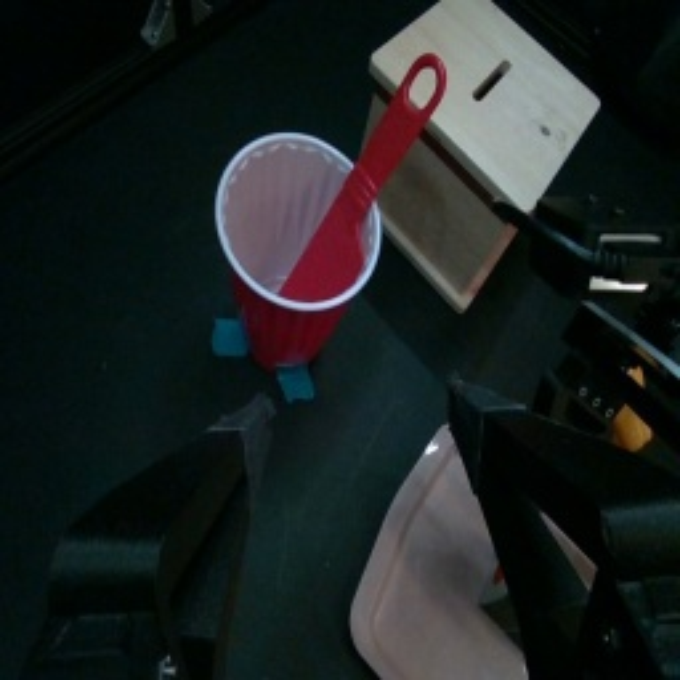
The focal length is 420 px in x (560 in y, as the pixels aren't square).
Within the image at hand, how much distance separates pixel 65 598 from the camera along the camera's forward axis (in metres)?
0.07

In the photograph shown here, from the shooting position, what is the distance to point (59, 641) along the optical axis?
6.9 cm

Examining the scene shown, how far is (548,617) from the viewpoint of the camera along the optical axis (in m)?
0.10

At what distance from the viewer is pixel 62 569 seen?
7.0 cm

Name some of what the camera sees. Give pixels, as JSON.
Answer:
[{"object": "wooden box", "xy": [482, 120]}, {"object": "red cup", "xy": [293, 253]}]

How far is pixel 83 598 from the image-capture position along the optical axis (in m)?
0.07

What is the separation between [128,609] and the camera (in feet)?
0.23

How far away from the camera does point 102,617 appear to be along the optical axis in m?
0.07
